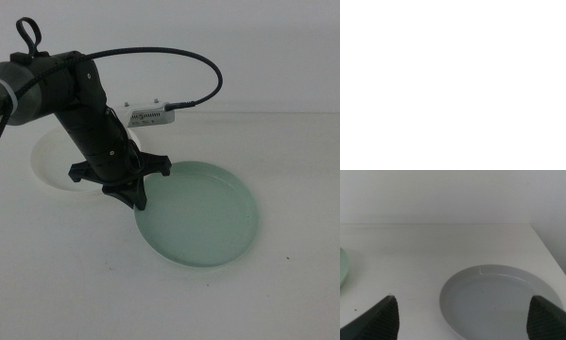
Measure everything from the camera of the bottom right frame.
(1) How far ahead along the tool axis is the grey bowl seen at (504, 300) from the TCP?
[1] 20.6 centimetres
[2] 53.8 centimetres
[3] 12.7 centimetres
[4] 33.3 centimetres
Solution: [1] 20.6 centimetres
(2) With respect to the gripper, is the grey bowl seen at (504, 300) located on the left or on the right?
[1] right
[2] left
Solution: [1] right
